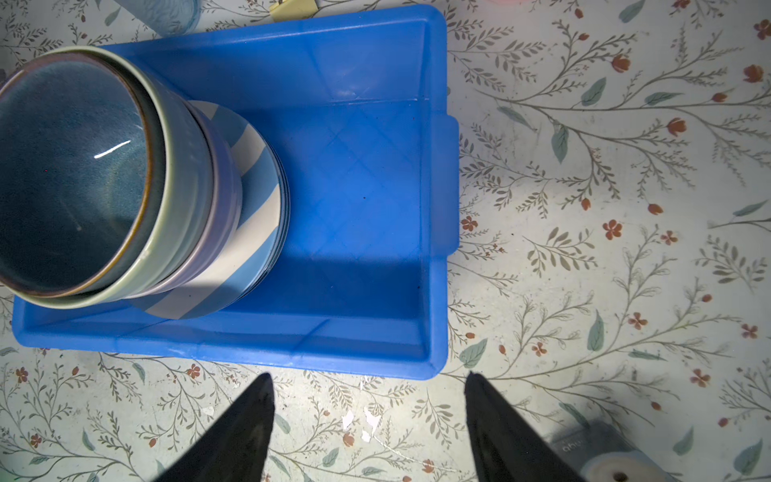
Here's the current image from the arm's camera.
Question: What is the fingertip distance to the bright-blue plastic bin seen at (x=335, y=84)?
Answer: 25.4 cm

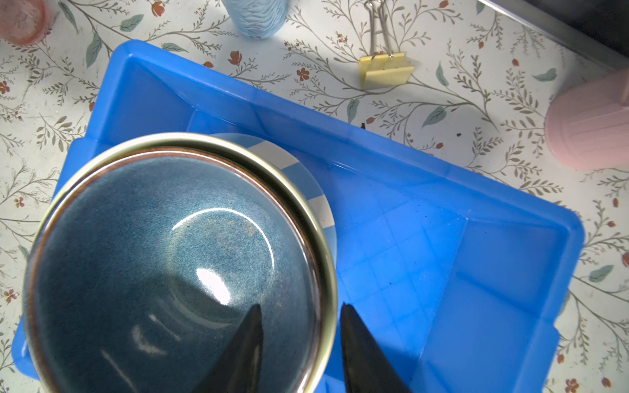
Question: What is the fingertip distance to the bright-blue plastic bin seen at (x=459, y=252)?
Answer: 23.0 cm

